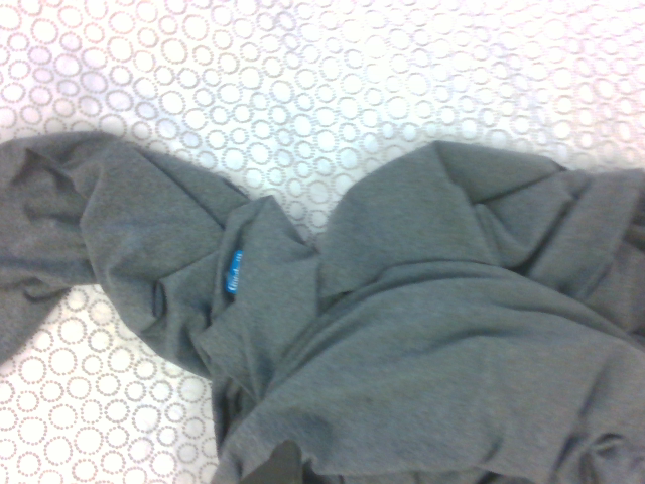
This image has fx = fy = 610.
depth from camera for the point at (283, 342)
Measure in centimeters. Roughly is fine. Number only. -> 39
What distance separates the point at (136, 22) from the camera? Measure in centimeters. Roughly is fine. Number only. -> 45
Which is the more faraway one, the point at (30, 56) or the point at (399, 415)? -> point at (30, 56)
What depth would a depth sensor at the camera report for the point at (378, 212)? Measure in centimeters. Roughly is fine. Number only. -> 42
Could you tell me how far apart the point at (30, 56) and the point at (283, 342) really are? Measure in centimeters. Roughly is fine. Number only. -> 27
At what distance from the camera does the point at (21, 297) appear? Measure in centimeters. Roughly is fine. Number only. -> 39
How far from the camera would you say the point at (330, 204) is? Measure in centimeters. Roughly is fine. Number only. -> 46
